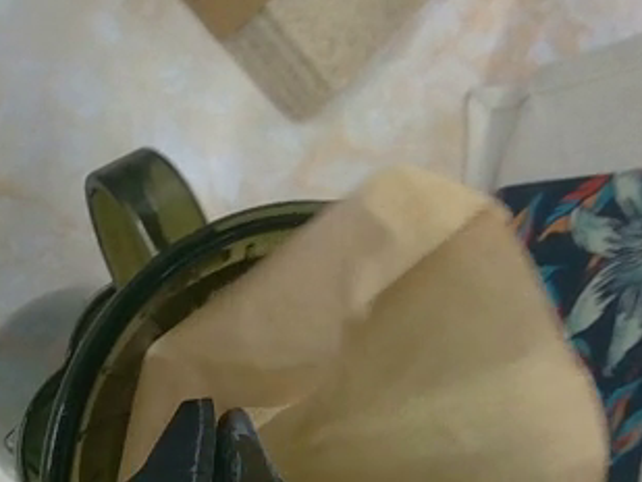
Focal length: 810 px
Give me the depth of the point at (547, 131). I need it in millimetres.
Close to 392 mm.
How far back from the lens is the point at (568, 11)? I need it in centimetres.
Looks like 47.7 cm.
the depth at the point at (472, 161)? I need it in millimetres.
I'd estimate 432 mm.
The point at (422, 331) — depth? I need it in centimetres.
Depth: 15.6 cm.
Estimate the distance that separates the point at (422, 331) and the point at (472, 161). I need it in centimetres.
Roughly 28.8 cm.
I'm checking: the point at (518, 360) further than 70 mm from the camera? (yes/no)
yes
